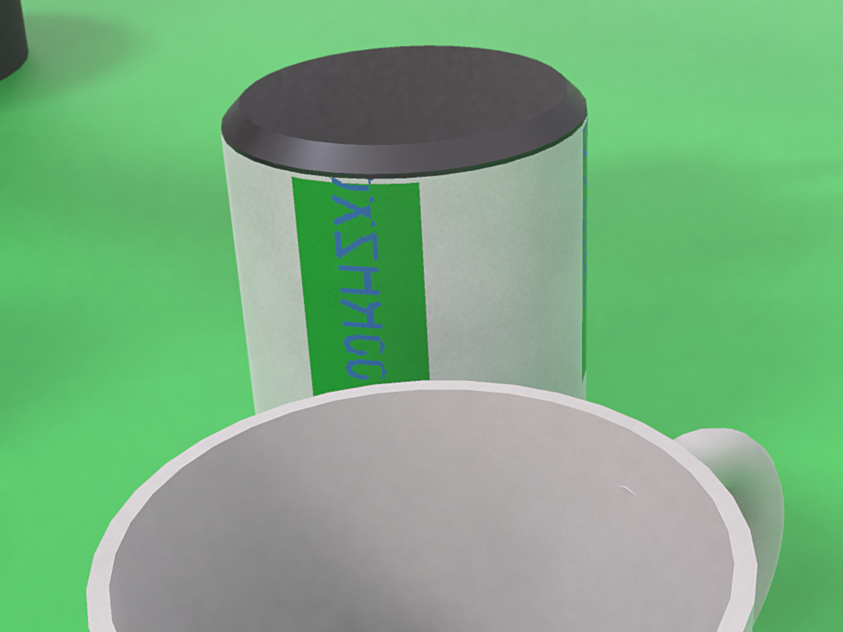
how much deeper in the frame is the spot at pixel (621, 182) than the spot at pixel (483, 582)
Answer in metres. 0.279 m
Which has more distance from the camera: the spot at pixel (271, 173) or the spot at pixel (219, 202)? the spot at pixel (219, 202)
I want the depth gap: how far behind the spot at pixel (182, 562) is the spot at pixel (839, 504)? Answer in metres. 0.113 m
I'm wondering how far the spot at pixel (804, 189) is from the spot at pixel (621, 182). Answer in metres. 0.068 m
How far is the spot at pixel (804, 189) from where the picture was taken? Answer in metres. 0.504 m
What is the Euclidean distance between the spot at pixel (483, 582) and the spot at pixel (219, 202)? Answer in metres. 0.308 m
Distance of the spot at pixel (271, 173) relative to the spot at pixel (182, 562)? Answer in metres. 0.076 m
